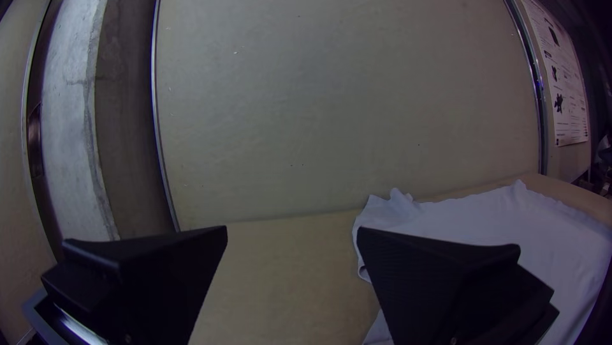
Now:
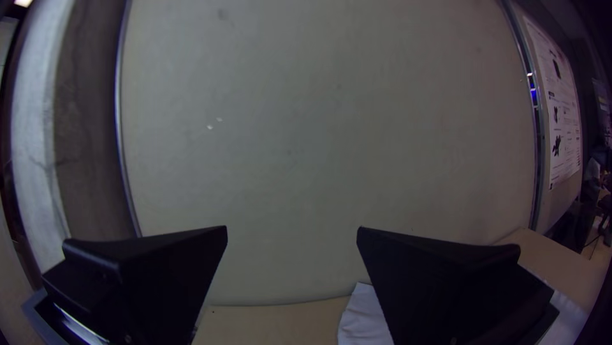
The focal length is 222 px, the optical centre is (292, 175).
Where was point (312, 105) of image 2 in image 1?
[319, 34]
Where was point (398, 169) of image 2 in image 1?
[397, 86]
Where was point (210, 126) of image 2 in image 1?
[235, 51]
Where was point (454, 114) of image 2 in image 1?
[445, 48]
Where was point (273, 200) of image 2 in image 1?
[288, 108]
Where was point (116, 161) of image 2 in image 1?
[147, 90]
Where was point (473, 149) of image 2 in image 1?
[469, 80]
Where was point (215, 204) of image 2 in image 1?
[236, 115]
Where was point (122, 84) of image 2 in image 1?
[158, 30]
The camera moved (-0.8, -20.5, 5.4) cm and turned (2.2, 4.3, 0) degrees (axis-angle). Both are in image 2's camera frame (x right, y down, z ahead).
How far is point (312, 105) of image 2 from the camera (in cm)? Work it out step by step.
Same point in image 1: (319, 34)
Lens distortion: too large to triangulate
Estimated depth ≈ 46.2 cm
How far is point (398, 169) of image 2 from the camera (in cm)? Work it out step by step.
Same point in image 1: (397, 86)
Lens distortion: too large to triangulate
Estimated depth ≈ 48.7 cm
